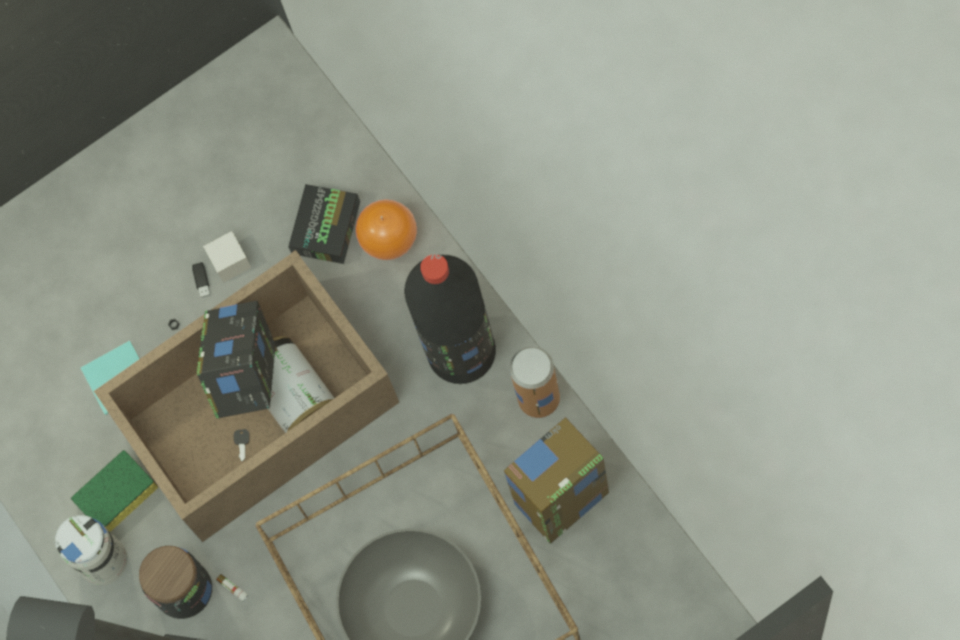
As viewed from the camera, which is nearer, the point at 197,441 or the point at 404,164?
the point at 197,441

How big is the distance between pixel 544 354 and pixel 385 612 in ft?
1.219

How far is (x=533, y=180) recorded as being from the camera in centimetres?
368.9

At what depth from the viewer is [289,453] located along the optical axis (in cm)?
281.6

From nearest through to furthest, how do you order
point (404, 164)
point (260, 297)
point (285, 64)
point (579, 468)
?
point (579, 468) < point (260, 297) < point (285, 64) < point (404, 164)

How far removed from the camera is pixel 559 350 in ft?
11.792

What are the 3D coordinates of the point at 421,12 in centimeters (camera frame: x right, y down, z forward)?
(-9.6, -50.2, 380.2)

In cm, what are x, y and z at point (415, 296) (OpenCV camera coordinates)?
(-7.4, -2.7, 268.7)

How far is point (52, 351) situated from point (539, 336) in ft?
2.930

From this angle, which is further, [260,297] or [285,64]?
[285,64]

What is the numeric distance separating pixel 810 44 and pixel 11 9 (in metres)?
1.481

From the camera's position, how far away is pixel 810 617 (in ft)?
7.673

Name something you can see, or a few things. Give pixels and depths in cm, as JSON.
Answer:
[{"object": "cube", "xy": [227, 257], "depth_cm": 295.7}, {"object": "plug", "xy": [201, 279], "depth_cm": 298.4}]

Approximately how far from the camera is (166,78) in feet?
10.022

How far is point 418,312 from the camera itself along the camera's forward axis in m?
2.697

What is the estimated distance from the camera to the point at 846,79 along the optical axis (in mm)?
3695

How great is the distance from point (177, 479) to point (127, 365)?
0.166m

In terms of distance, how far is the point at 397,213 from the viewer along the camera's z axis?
2.927m
